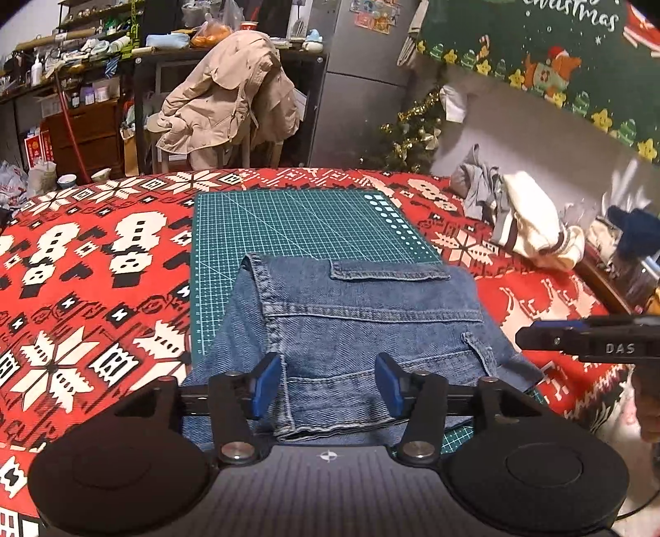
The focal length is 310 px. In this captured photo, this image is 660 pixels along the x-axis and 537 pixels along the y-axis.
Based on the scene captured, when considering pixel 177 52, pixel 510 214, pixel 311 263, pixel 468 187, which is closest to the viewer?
pixel 311 263

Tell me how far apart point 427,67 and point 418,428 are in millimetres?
1717

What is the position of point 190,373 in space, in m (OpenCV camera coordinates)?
(-0.098, 0.060, 0.196)

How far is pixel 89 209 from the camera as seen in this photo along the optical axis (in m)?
0.334

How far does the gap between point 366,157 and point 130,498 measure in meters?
1.853

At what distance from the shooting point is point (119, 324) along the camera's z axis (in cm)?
22.2

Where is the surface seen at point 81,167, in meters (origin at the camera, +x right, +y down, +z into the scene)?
(-1.397, -0.678, 1.200)

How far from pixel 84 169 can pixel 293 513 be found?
72.54 inches

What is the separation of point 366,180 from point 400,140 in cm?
114.9

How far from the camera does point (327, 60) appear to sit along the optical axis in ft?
4.123

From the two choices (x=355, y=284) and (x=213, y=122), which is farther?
(x=213, y=122)

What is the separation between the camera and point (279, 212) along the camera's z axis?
0.393 m

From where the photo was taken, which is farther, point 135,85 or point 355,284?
point 135,85

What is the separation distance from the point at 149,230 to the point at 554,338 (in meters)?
0.433

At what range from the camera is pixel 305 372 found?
200 mm

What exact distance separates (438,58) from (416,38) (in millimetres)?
186

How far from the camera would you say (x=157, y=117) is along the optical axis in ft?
2.992

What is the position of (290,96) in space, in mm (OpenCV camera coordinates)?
(-155, -764, 1045)

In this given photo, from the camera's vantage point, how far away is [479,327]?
9.94 inches

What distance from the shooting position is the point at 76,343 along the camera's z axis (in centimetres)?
19.5

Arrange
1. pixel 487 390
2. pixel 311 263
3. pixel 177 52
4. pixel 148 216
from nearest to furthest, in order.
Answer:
pixel 487 390
pixel 311 263
pixel 148 216
pixel 177 52

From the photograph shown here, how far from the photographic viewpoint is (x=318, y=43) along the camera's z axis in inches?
48.24

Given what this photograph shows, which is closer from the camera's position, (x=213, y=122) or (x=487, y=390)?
(x=487, y=390)
